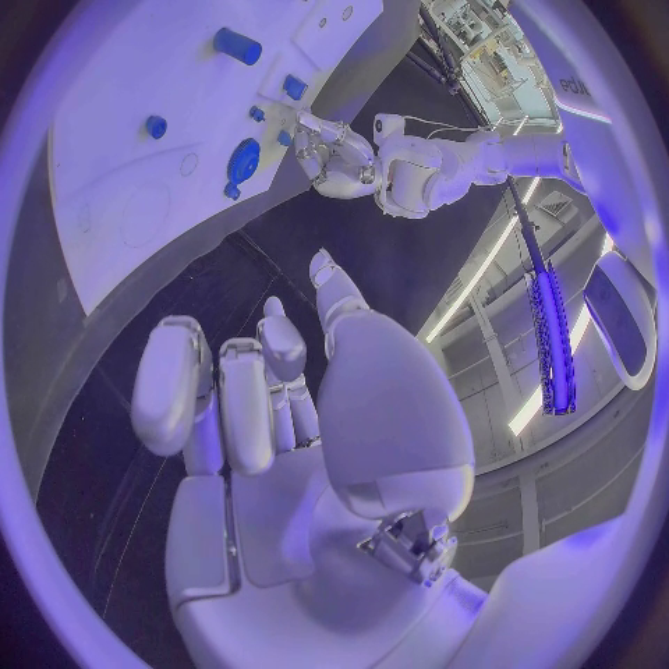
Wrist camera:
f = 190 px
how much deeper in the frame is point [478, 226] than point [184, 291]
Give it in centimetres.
47.1 centimeters
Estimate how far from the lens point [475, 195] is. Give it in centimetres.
94.4 centimeters
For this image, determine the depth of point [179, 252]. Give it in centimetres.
22.3 centimeters
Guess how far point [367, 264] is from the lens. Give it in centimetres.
107.5 centimeters
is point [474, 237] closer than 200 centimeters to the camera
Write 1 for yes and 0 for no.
1
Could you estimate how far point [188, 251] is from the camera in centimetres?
24.6 centimeters
